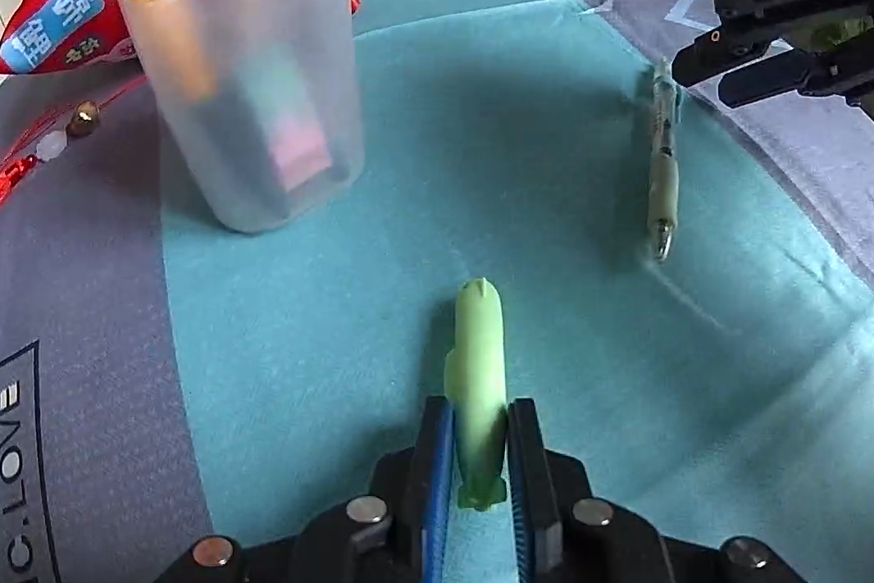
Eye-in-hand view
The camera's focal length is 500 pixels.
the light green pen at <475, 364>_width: 1.5 cm
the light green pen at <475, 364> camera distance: 12.8 cm
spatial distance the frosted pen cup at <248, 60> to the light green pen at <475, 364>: 10.1 cm
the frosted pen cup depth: 11.3 cm
